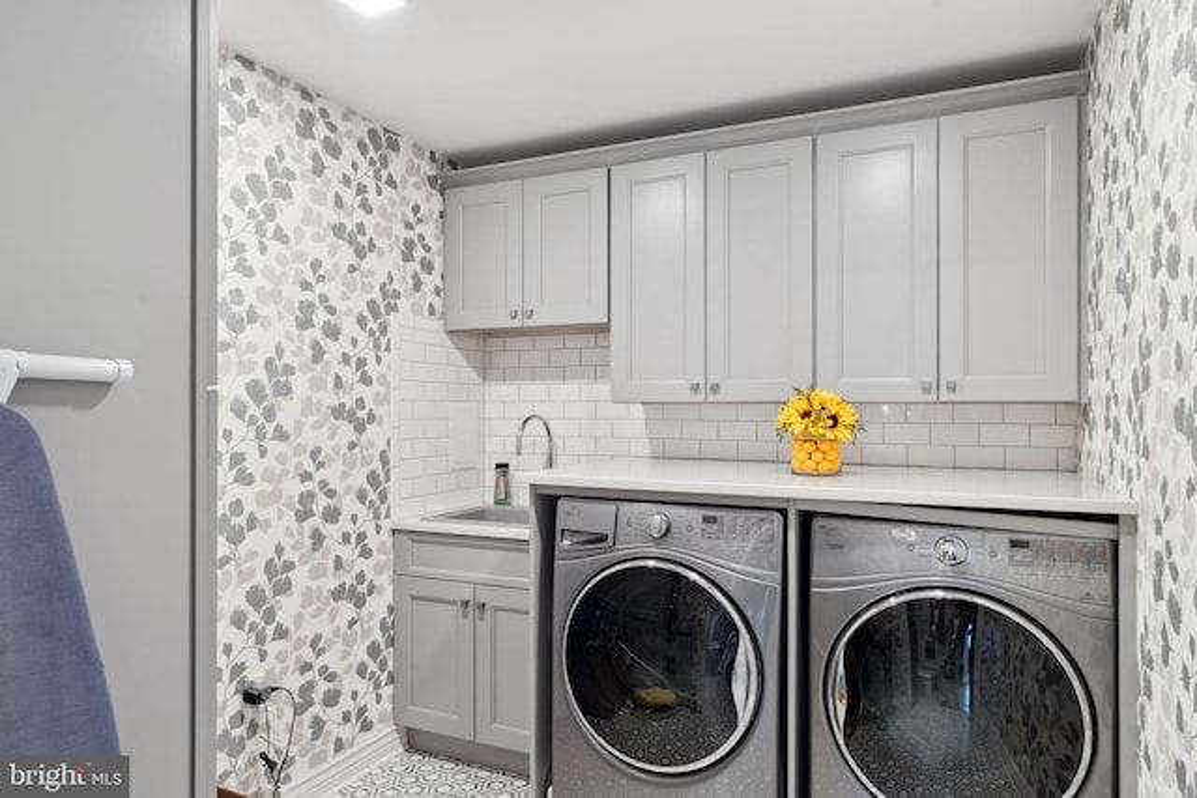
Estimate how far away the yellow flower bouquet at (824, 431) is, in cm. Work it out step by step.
Opposite edges: (815, 387), (815, 475)
Real span ≈ 29.3 cm
Span in the image = 475 - 387 = 88 px
Focal length ≈ 760 px
Depth = focal length · real span / span in the image = 760 · 29.3 / 88 = 253.0 cm
